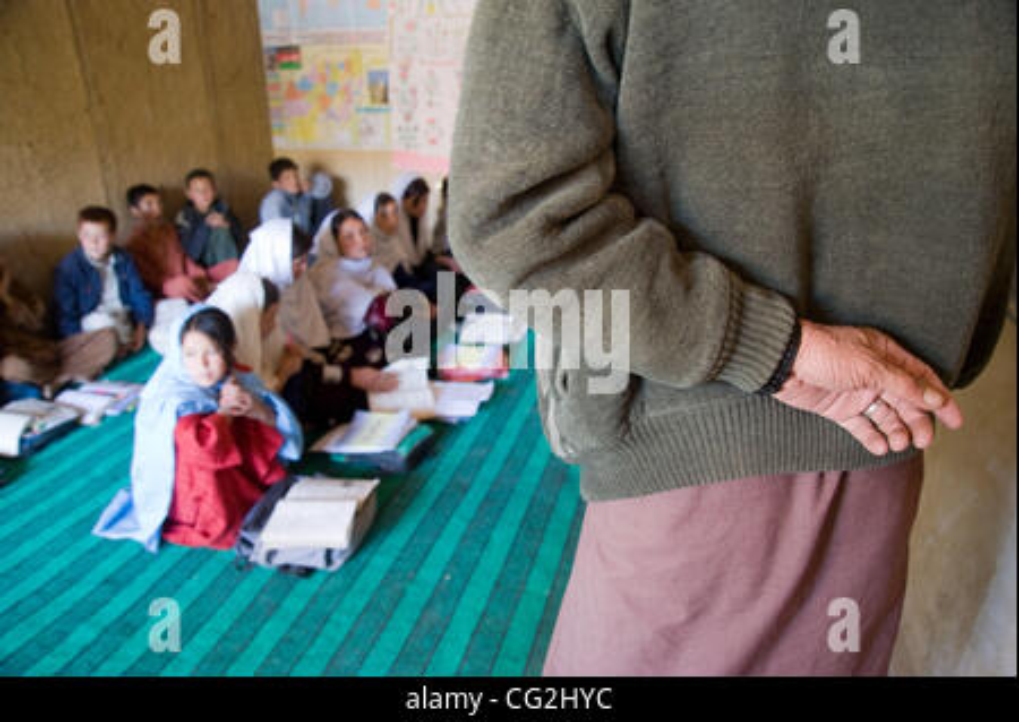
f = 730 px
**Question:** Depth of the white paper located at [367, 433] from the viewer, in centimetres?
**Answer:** Approximately 258.4 centimetres.

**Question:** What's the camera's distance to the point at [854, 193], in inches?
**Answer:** Approximately 35.1 inches.

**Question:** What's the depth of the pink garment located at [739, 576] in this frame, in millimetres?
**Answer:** Approximately 1021 millimetres.

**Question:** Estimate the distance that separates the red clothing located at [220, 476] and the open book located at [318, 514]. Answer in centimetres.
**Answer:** Approximately 29.2 centimetres.

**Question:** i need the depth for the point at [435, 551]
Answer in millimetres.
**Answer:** Approximately 2103 millimetres.

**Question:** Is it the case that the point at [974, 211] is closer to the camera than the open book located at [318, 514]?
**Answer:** Yes.

